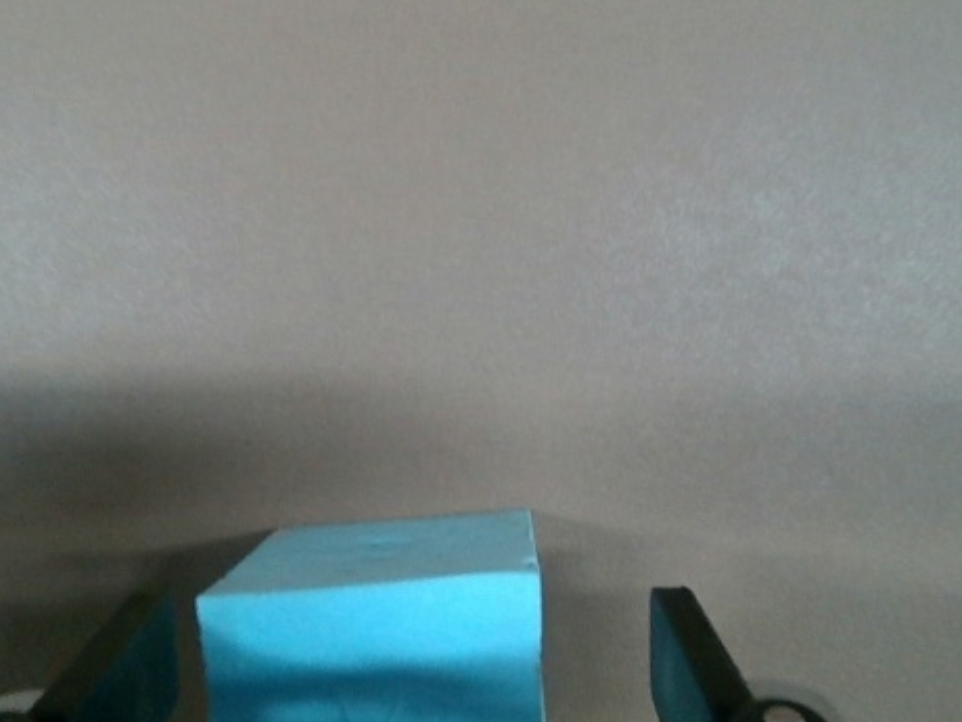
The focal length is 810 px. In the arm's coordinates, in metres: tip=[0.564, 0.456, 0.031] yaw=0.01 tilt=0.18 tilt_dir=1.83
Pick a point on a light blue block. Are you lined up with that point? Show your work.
Light blue block: pixel (373, 658)
Where the gripper would land: (413, 599)
Offset right in the image: about -0.004 m
Offset up in the image: about -0.001 m
Image right, in the arm's axes = (cos(yaw), sin(yaw)) = (cos(0.01), sin(0.01)) = (1.000, 0.010)
Image up, in the arm's axes = (-sin(yaw), cos(yaw)) = (-0.010, 1.000)
Move = offset right * image right + offset up * image up = -0.004 * (1.000, 0.010) + (-0.001) * (-0.010, 1.000) = (-0.004, -0.001) m
Goal = tip + move = (0.564, 0.456) + (-0.004, -0.001) = (0.560, 0.455) m
Distance to move = sqrt((-0.004)^2 + (-0.001)^2) = 0.004 m
Lined up (within 0.02 m)? 0.004 < 0.02, so yes
